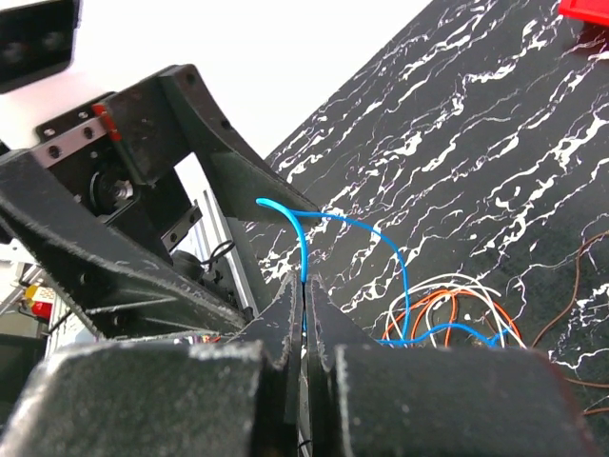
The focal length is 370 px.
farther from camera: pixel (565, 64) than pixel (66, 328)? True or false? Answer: false
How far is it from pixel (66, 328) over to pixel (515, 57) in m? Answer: 1.048m
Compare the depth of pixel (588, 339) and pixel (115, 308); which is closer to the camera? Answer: pixel (115, 308)
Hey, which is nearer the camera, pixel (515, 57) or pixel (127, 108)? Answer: pixel (127, 108)
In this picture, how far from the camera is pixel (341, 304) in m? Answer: 0.107m
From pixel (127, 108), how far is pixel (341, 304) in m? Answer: 0.160m
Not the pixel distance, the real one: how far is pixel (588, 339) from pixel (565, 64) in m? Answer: 0.326m
